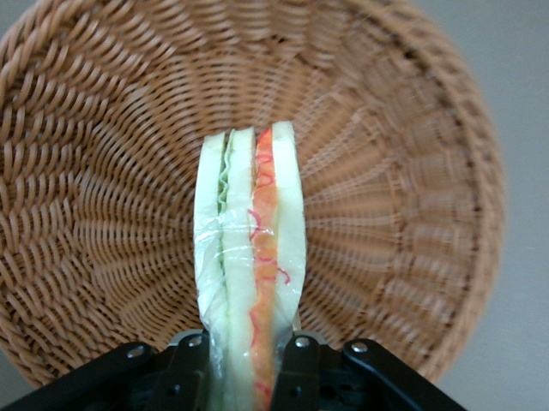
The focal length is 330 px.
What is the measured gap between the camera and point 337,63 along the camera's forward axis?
19.4cm

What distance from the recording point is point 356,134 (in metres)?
0.211

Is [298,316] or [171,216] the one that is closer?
[298,316]

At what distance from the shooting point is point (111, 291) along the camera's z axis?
225mm

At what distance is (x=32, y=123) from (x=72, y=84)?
31 millimetres

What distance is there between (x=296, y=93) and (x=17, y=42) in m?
0.145

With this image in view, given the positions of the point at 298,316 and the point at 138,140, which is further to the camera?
the point at 138,140

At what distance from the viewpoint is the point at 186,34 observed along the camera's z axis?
0.623ft

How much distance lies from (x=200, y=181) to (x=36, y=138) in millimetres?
110

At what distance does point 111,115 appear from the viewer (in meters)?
0.209

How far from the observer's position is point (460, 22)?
209 millimetres

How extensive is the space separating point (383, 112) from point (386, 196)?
0.175 feet

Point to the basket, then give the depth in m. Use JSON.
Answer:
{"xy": [103, 214], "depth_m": 0.215}

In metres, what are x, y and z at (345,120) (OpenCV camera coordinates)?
(0.043, -0.057, 0.210)

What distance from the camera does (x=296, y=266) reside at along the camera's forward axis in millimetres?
138

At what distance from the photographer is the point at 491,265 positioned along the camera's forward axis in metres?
0.182

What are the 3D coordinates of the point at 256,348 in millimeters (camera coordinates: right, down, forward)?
(-8, 51, 122)

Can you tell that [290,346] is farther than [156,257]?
No
